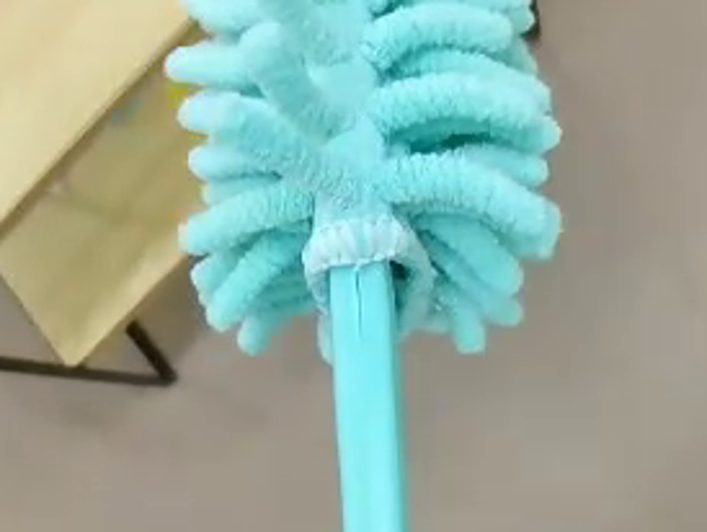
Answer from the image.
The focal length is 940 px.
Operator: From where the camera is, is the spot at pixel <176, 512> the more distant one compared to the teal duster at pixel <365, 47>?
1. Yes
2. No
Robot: 1
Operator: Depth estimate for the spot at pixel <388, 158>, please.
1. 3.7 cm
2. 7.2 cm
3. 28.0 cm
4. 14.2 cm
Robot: 4
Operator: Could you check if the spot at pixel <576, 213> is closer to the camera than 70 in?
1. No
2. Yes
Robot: 2
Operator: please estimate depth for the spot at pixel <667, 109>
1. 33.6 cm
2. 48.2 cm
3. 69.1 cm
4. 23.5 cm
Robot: 3
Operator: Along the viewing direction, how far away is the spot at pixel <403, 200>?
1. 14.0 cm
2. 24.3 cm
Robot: 1
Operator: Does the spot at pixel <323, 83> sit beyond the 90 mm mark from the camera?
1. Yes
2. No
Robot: 1
